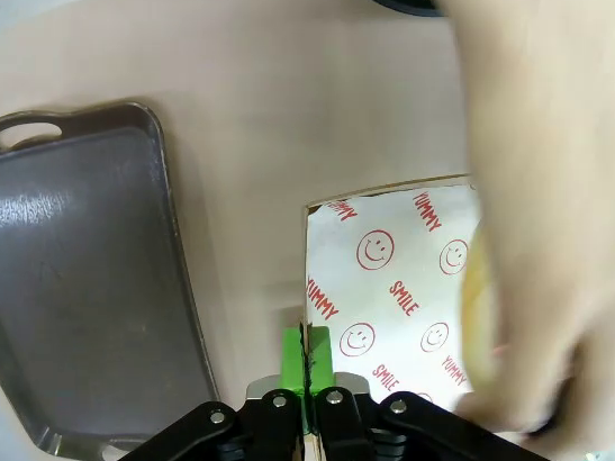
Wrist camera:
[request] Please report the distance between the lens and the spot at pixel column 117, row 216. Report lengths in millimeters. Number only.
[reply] 331
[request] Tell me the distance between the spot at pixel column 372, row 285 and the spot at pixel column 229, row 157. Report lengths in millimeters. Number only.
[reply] 209
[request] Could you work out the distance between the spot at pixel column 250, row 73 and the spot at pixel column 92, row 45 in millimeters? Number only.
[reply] 144
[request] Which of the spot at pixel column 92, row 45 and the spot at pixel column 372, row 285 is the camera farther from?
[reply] spot at pixel column 92, row 45
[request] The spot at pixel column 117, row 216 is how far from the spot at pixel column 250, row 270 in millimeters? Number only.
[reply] 127
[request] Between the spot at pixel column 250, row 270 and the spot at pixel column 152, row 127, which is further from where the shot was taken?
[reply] spot at pixel column 250, row 270
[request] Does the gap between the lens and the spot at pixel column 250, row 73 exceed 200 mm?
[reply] Yes
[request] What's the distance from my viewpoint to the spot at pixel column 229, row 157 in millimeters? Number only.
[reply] 323
